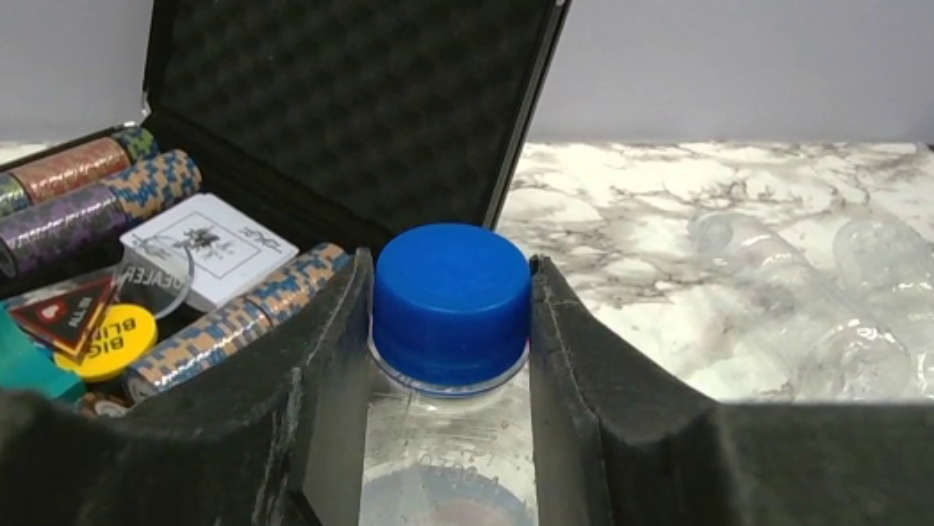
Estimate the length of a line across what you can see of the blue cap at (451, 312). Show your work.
True span ≈ 3.2 cm
Edges: (451, 225), (451, 386)
Apparent span = 386 − 225 = 161 px
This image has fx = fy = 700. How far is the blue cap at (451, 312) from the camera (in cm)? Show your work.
Depth = focal length × true span ÷ apparent span = 700 × 3.2 ÷ 161 = 13.9 cm
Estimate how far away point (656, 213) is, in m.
0.611
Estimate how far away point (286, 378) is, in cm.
8.5
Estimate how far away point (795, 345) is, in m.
0.456
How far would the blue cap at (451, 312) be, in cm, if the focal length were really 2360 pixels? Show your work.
Depth = focal length × true span ÷ apparent span = 2360 × 3.2 ÷ 161 = 46.9 cm
